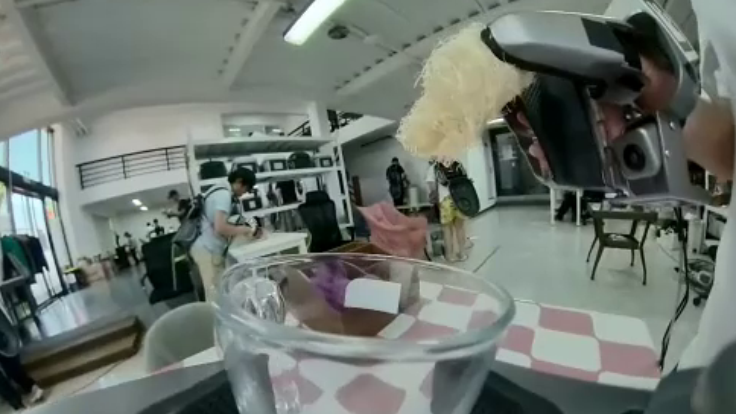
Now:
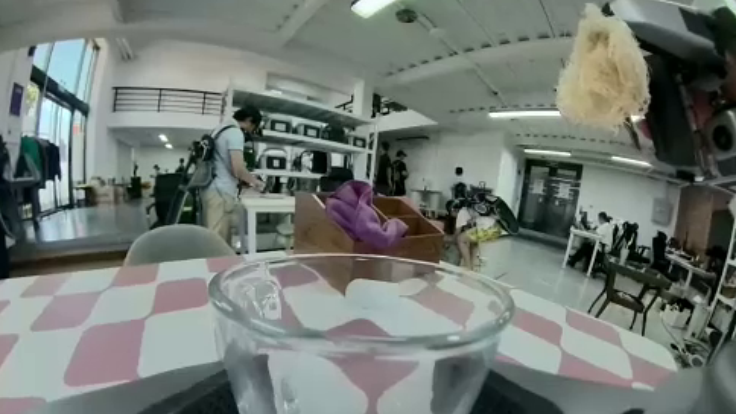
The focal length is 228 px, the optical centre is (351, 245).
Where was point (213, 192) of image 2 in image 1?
[200, 249]
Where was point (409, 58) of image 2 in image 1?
[352, 69]
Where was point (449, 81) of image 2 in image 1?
[395, 79]
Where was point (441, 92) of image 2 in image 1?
[391, 91]
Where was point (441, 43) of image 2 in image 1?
[378, 47]
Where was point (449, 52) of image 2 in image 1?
[388, 53]
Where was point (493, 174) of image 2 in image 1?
[461, 154]
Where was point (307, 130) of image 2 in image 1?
[274, 164]
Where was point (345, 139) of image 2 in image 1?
[312, 162]
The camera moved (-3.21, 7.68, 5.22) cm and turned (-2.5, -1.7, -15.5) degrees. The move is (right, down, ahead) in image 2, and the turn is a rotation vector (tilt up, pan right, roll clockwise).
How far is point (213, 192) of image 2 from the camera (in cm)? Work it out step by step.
In image 1: (200, 249)
Lens distortion: too large to triangulate
Depth ≈ 163.6 cm
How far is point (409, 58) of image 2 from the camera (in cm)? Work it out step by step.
In image 1: (352, 69)
Lens distortion: too large to triangulate
Depth ≈ 275.6 cm
